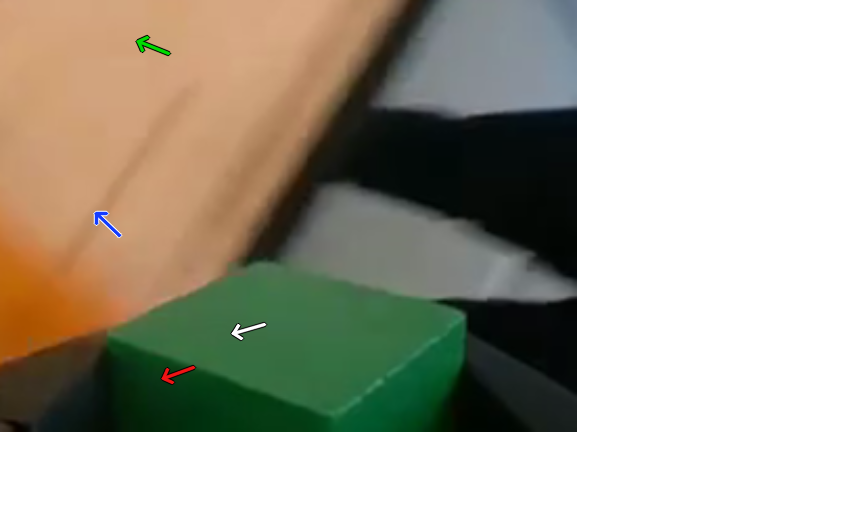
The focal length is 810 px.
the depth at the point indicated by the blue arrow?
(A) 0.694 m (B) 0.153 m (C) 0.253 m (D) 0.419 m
C
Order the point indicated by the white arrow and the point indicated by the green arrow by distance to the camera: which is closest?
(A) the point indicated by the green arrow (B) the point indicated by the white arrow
B
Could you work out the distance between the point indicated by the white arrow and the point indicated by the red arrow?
0.010 m
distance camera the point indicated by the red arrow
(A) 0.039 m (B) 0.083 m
B
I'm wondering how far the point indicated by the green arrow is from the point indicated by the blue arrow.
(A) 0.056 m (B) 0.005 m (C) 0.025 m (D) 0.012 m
A
